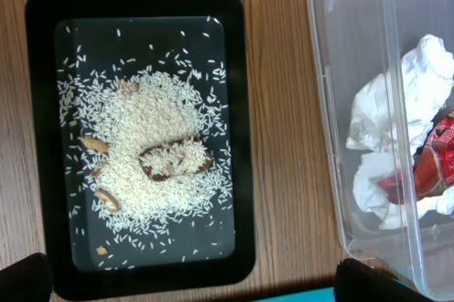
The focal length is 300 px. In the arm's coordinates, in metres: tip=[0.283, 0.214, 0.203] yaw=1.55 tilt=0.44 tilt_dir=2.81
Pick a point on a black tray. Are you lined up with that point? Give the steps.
Black tray: pixel (215, 268)
Where the gripper would land: (164, 192)
Error right in the image ~ 0.053 m
Error up in the image ~ -0.082 m
Image right, in the arm's axes = (cos(yaw), sin(yaw)) = (cos(1.55), sin(1.55)) = (0.021, 1.000)
Image up, in the arm's axes = (-sin(yaw), cos(yaw)) = (-1.000, 0.021)
Move = error right * image right + error up * image up = 0.053 * (0.021, 1.000) + (-0.082) * (-1.000, 0.021) = (0.083, 0.051) m
Goal = tip + move = (0.283, 0.214) + (0.083, 0.051) = (0.366, 0.265) m
Length of the move = sqrt(0.083**2 + 0.051**2) = 0.097 m
Lined up (within 0.02 m)? 0.097 >= 0.02, so no
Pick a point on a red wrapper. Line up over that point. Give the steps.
Red wrapper: pixel (453, 158)
Where the gripper would land: (164, 192)
Error right in the image ~ 0.292 m
Error up in the image ~ 0.035 m
Image right, in the arm's axes = (cos(yaw), sin(yaw)) = (cos(1.55), sin(1.55)) = (0.021, 1.000)
Image up, in the arm's axes = (-sin(yaw), cos(yaw)) = (-1.000, 0.021)
Move = error right * image right + error up * image up = 0.292 * (0.021, 1.000) + 0.035 * (-1.000, 0.021) = (-0.029, 0.293) m
Goal = tip + move = (0.283, 0.214) + (-0.029, 0.293) = (0.254, 0.507) m
Length of the move = sqrt((-0.029)**2 + 0.293**2) = 0.294 m
Lined up before moving (within 0.02 m)? 0.294 >= 0.02, so no
